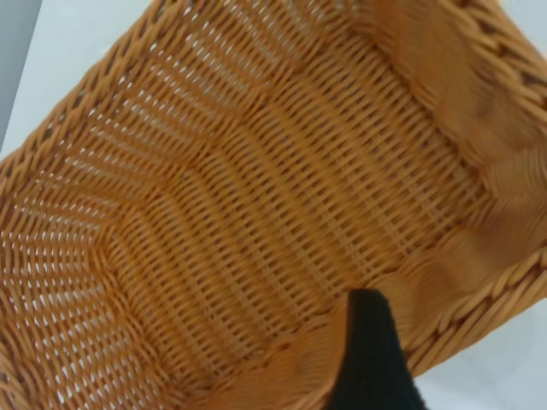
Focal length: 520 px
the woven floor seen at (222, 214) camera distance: 316 millimeters
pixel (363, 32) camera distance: 281 millimeters
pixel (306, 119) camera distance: 296 millimeters
